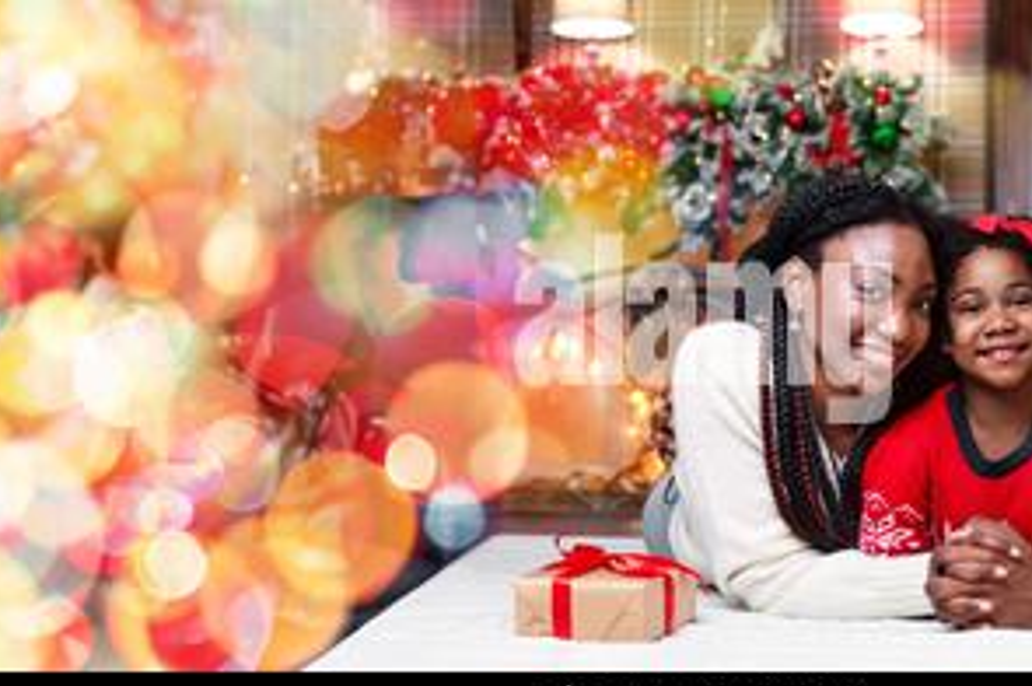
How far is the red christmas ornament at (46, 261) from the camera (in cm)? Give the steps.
Opposite edges: (1, 267), (92, 266)
Real size ≈ 12.6 cm
Size in pixels = √((92 - 1)² + (267 - 266)²) = 91 px
Focal length ≈ 2010 px
Depth = focal length · real size / size in pixels = 2010 · 12.6 / 91 = 278.3 cm
